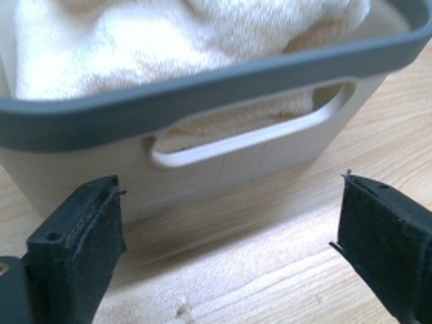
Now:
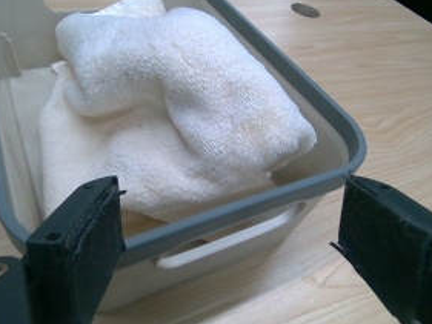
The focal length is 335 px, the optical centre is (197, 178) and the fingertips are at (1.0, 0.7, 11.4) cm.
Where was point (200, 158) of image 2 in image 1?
[212, 21]
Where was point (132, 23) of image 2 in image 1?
out of view
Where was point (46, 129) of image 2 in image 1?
[22, 24]
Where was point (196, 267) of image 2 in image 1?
[207, 177]
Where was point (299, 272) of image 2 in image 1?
[333, 197]
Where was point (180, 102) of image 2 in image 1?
out of view
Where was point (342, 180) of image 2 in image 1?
[406, 54]
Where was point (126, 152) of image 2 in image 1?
[115, 27]
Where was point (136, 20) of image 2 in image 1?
out of view
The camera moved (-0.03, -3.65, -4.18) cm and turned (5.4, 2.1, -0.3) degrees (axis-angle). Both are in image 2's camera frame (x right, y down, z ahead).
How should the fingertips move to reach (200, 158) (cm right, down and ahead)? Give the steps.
Same point in image 1: (212, 21)
Lens distortion: small
Corrected for the turn = (212, 21) rotated by (-5.4, -2.1, 0.3) degrees = (200, 58)
Disparity in y = 58 − 158 = -100 px
Pixels from centre = 58 − 178 = -120 px
Depth = (focal length × move down − pixels from centre × move ahead) ÷ disparity = (335 × (-3.65) − (-120) × (-4.18)) ÷ (-100) = (-1222.75 − 501.6) ÷ (-100) = -1724.35 ÷ (-100) = 17.2 cm
Right of the camera = (x − centre x) × depth ÷ focal length = (200 − 197) × 17.2 ÷ 335 = 0.2 cm
Down from the camera = (y − centre y) × depth ÷ focal length = (158 − 178) × 17.2 ÷ 335 = -1.0 cm
From the fingertips = (right, down, depth) − fingertips = (0.2, -1.0, 17.2) − (1.0, 0.7, 11.4) = (-0.8, -1.7, 5.8) cm
If I closed now, would that point be between the fingertips? no
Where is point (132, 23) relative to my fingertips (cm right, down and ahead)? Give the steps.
Same point in image 1: out of view, so can't triangulate
Estimated depth ≈ 19.3 cm
Right of the camera = (x − centre x) × depth ÷ focal length = (132 − 197) × 19.3 ÷ 335 = -3.7 cm
Down from the camera = (y − centre y) × depth ÷ focal length = (23 − 178) × 19.3 ÷ 335 = -8.9 cm
From the fingertips = (right, down, depth) − fingertips = (-3.7, -8.9, 19.3) − (1.0, 0.7, 11.4) = (-4.7, -9.6, 7.9) cm
If I closed now, would that point be between the fingertips? no
